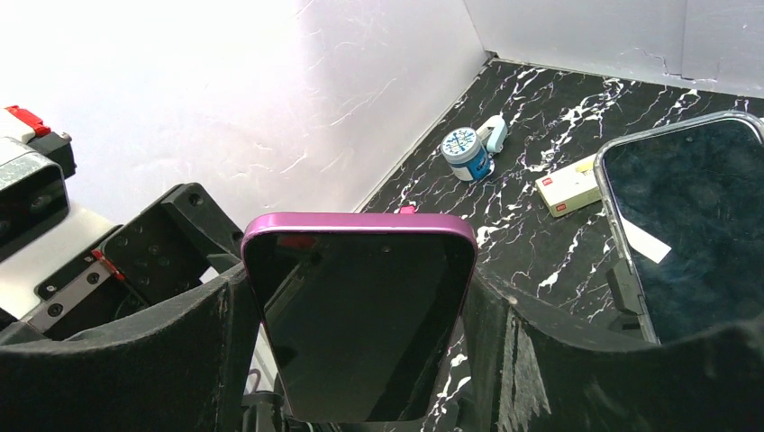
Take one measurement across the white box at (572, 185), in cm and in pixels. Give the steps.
Actual size: about 6.1 cm
Endpoints: (564, 167), (581, 207)
Size in pixels = sqrt((581 - 564)^2 + (207 - 167)^2) = 43 px
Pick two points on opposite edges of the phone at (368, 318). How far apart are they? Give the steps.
Actual size: about 6.6 cm
Endpoints: (263, 318), (457, 318)
Size in pixels = 457 - 263 = 194 px
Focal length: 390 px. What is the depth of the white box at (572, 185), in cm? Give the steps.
Depth = focal length * actual size / size in pixels = 390 * 6.1 / 43 = 55.3 cm
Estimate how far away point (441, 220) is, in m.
0.115
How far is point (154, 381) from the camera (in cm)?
7.3
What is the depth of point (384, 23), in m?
0.711
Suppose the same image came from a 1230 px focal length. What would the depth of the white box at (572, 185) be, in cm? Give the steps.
Depth = focal length * actual size / size in pixels = 1230 * 6.1 / 43 = 174.5 cm
